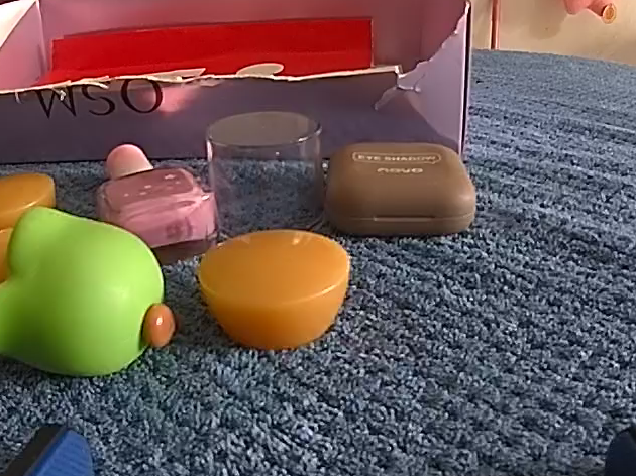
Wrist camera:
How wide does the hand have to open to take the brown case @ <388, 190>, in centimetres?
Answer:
4.7 cm
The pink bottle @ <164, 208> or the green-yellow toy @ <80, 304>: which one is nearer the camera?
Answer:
The green-yellow toy
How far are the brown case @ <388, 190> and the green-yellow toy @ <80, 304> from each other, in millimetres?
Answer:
103 mm
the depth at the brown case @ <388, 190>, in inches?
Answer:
7.6 in
